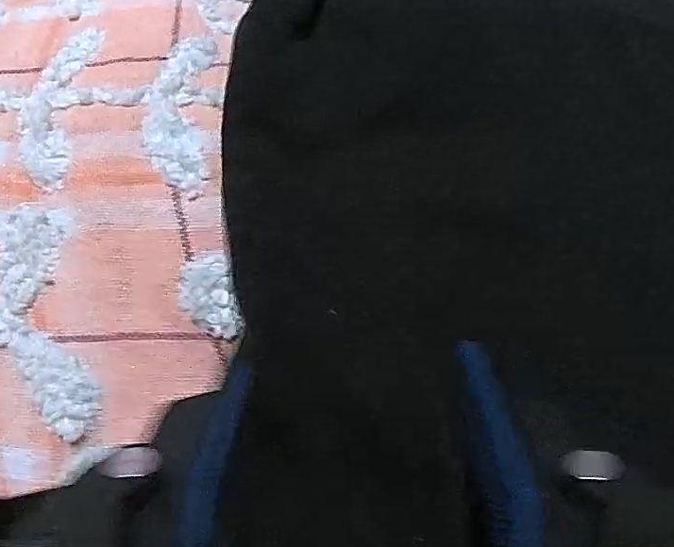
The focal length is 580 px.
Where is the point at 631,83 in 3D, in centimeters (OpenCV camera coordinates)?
(8.8, -5.6, 15.2)

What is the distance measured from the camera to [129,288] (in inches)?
4.79

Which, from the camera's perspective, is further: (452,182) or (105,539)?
(452,182)

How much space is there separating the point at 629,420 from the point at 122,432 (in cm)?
10.7

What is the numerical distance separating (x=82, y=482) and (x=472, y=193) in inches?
3.95

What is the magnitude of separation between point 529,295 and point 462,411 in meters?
0.03

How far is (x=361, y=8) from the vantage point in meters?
0.14

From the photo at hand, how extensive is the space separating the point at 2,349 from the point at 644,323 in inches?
5.72

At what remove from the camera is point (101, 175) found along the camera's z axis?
13.0 cm

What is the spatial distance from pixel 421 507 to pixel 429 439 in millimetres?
14

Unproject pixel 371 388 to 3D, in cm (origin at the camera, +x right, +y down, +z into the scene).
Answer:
(0.7, 2.2, 11.1)

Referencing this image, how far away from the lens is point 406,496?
4.11 inches

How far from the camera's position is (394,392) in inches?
4.37

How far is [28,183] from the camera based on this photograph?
0.416 feet

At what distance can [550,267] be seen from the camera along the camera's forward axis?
0.414ft

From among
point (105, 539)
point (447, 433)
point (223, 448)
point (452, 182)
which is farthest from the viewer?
point (452, 182)

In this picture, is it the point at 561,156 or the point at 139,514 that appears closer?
the point at 139,514

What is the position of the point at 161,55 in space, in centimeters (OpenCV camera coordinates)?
(-4.9, -6.0, 14.8)

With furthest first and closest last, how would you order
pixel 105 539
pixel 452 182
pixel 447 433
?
pixel 452 182, pixel 447 433, pixel 105 539

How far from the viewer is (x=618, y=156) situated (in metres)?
0.14

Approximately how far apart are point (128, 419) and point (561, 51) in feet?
0.49

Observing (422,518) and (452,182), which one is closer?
(422,518)

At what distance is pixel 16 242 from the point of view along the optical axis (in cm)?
12.1
